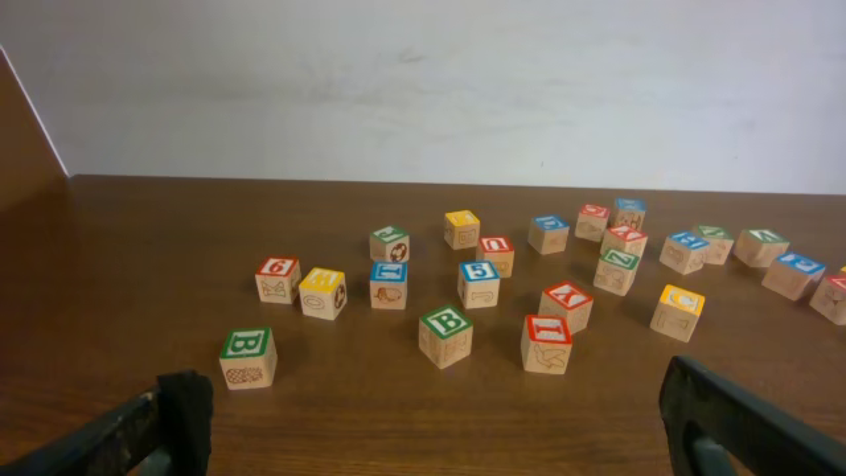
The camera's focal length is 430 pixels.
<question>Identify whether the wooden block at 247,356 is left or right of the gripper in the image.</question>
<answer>Left</answer>
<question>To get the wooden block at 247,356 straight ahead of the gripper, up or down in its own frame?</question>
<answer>Down</answer>
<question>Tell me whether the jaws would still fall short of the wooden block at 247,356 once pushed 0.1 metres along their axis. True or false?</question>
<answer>True</answer>
